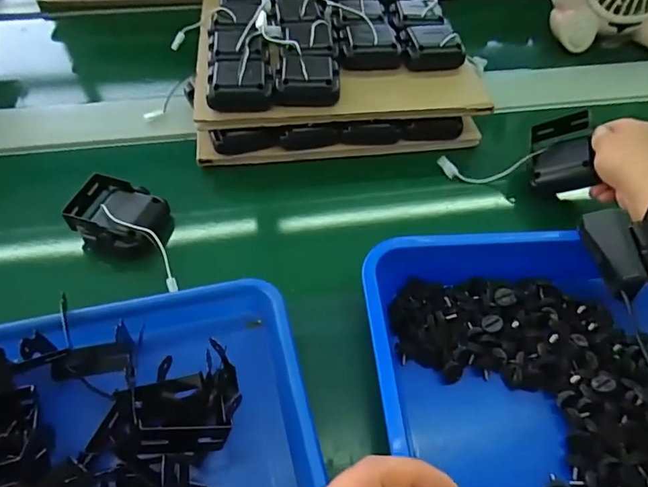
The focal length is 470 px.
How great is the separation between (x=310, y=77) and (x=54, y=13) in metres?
0.57

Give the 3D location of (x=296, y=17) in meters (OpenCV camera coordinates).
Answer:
(-0.036, -0.287, 0.600)

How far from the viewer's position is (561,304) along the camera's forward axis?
1.389 feet

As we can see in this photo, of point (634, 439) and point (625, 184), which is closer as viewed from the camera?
point (634, 439)

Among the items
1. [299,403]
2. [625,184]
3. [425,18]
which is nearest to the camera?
[299,403]

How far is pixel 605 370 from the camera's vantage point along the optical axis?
0.38 meters

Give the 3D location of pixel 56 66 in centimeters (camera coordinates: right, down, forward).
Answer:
(-48.6, -32.0, 84.4)

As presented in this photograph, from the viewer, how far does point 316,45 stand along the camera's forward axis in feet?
1.82

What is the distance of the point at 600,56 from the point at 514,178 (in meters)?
0.37

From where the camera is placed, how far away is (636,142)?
0.43 metres

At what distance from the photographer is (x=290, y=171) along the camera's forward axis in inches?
22.86

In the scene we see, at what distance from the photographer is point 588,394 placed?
36.3 centimetres

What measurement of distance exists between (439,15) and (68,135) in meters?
0.57

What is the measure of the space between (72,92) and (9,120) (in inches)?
10.58

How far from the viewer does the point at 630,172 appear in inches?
16.03

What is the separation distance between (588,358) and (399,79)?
364 mm

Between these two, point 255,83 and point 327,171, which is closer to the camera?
point 255,83

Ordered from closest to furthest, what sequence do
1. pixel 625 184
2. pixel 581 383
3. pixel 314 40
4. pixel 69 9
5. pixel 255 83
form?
pixel 581 383 → pixel 625 184 → pixel 255 83 → pixel 314 40 → pixel 69 9

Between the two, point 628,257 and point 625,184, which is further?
point 625,184

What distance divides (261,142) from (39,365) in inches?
12.31

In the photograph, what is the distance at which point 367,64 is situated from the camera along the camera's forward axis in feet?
1.88

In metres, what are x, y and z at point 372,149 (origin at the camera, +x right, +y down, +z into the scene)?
(0.058, -0.113, 0.569)

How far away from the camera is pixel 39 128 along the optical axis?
0.68 meters
